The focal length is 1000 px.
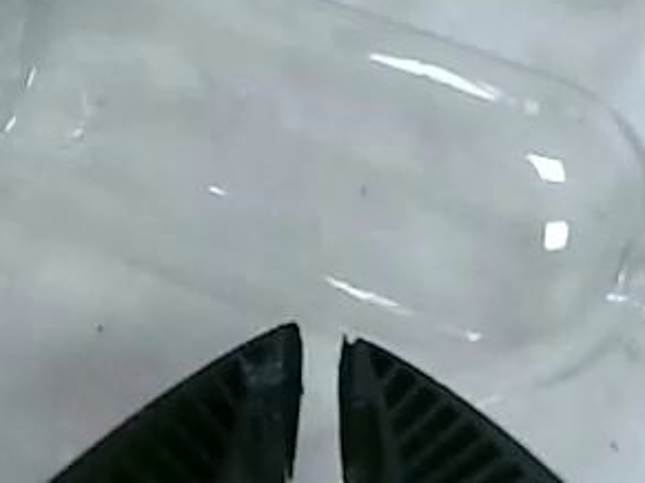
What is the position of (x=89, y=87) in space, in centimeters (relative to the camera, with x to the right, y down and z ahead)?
(-3.7, -2.5, 16.3)

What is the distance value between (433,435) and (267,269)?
1.95 inches

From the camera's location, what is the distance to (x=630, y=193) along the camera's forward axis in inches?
6.09

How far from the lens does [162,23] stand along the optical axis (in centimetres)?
16.5

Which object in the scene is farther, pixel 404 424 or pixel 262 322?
pixel 262 322

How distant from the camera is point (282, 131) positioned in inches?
6.29

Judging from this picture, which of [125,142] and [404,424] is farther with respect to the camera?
[125,142]

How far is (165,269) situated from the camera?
156mm

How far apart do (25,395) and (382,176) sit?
0.208ft

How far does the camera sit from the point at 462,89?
0.16m

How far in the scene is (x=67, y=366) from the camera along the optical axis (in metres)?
0.15

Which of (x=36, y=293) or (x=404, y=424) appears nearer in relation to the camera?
(x=404, y=424)

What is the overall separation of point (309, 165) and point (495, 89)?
3.3 centimetres

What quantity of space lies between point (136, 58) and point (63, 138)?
0.057 ft

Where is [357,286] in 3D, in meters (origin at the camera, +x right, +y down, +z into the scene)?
(0.005, 0.007, 0.153)

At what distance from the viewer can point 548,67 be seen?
0.531 feet

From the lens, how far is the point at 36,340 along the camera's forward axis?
6.06 inches

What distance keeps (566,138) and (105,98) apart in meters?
0.07

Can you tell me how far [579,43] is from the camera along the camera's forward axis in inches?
6.41

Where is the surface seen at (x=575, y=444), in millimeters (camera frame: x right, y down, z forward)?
(38, 30, 147)

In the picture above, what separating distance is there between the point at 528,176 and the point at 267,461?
0.06 meters
